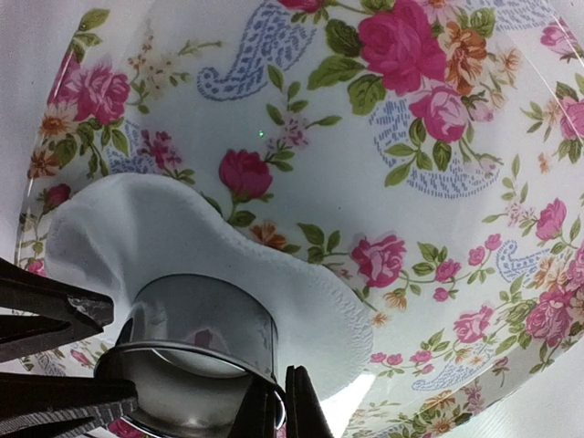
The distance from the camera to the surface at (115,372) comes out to 8 centimeters.
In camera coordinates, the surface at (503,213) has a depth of 9 centimeters.
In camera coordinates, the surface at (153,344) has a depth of 8 centimeters.
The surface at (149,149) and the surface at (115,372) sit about 7 centimeters from each other.
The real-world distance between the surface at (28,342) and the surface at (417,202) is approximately 14 centimeters.
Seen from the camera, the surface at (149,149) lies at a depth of 9 centimeters.
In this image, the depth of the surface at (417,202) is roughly 9 centimeters.
